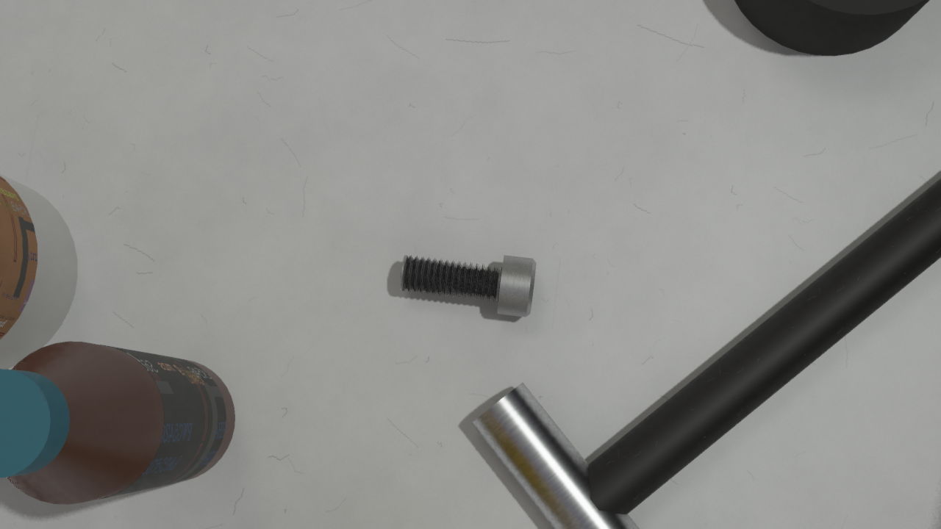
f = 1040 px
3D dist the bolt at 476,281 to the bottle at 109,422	164 millimeters
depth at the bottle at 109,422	319 millimeters
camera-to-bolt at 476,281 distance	431 millimeters
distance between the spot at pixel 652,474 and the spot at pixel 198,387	180 millimeters
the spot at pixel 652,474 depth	412 millimeters
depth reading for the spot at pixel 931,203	426 millimeters
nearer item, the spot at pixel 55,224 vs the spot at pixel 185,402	the spot at pixel 185,402
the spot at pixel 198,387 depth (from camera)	402 millimeters
